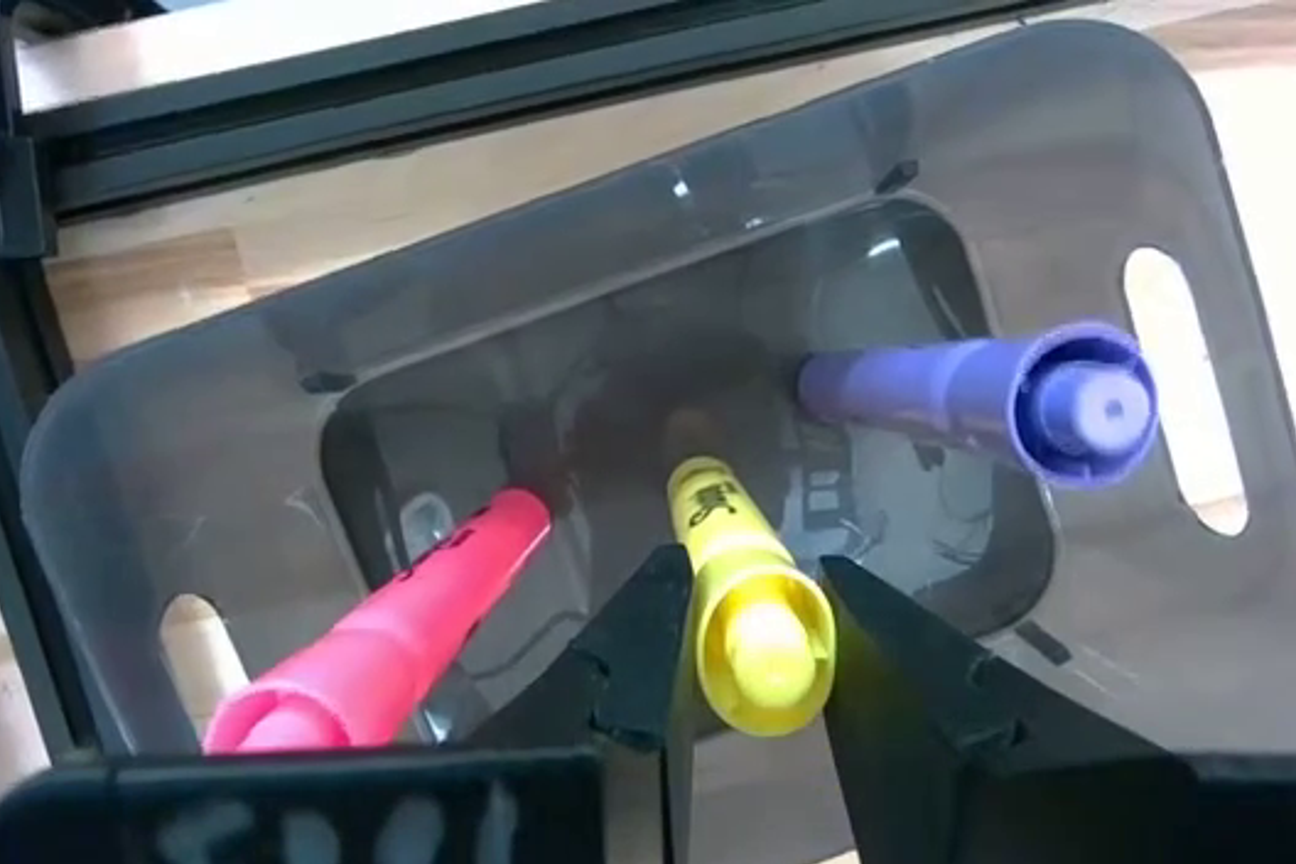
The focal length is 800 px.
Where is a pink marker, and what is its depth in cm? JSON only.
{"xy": [335, 698], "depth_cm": 9.1}
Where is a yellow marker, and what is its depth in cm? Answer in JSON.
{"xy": [762, 605], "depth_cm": 9.0}
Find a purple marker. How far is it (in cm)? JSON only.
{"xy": [1039, 401], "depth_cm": 9.0}
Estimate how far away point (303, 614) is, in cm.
20.7
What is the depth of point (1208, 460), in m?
0.215
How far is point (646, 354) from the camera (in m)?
0.204
